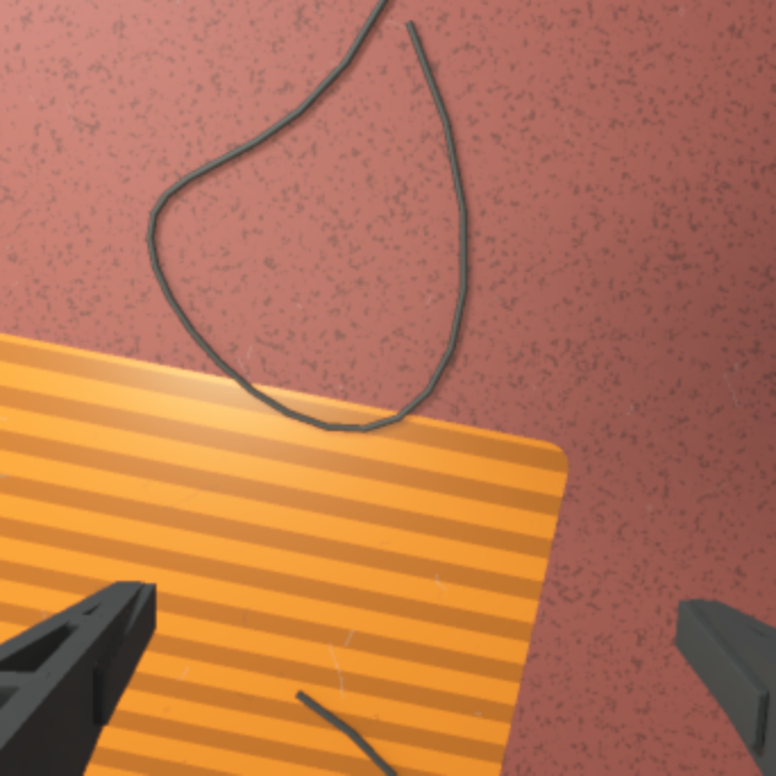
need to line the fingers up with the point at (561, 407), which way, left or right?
My answer: right.
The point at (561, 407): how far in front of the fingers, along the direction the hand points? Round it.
Something like 30 centimetres.
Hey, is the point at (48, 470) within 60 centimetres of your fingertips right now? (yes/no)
yes
